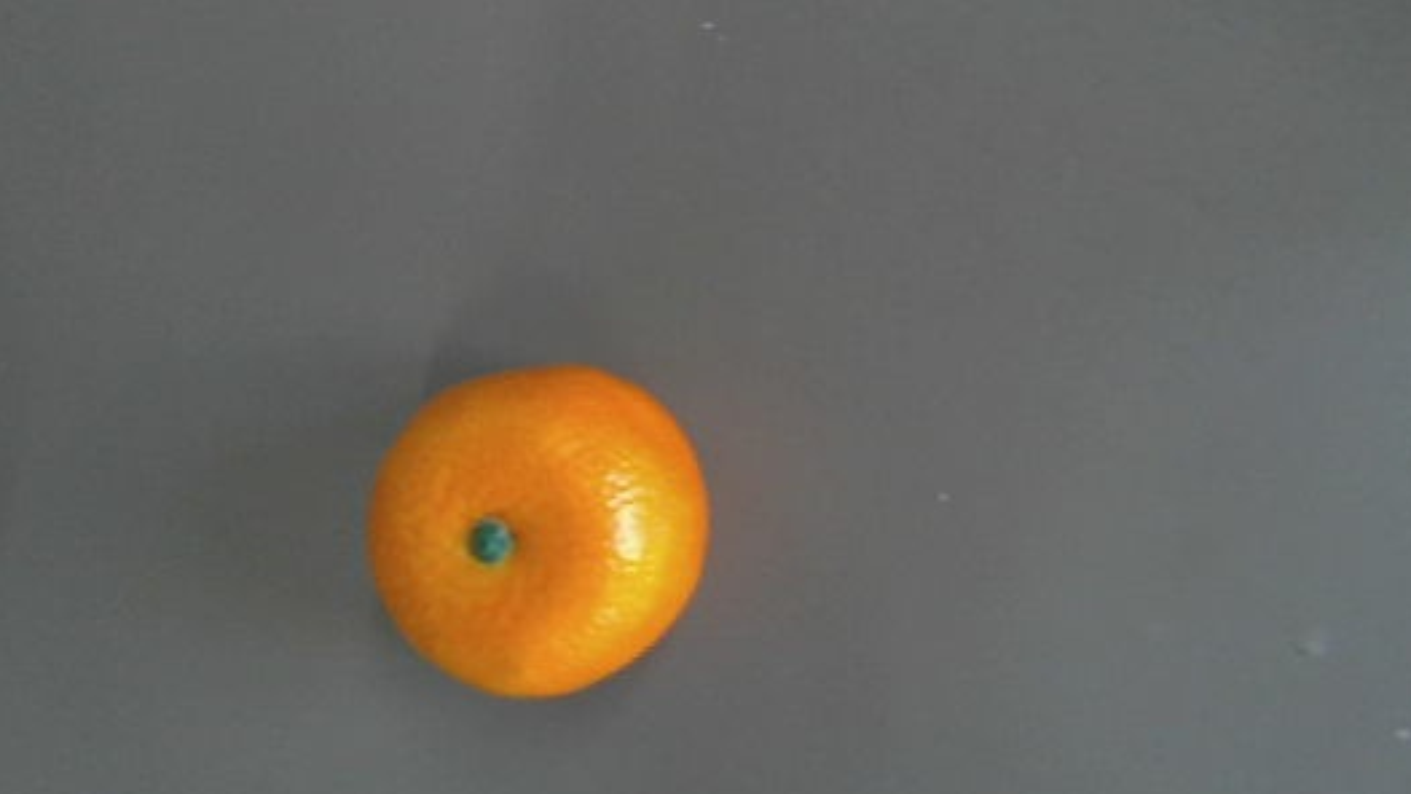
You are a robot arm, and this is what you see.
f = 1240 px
**Question:** Width across the orange, please. (Unit: centimeters) Round it. Number only.
**Answer:** 7

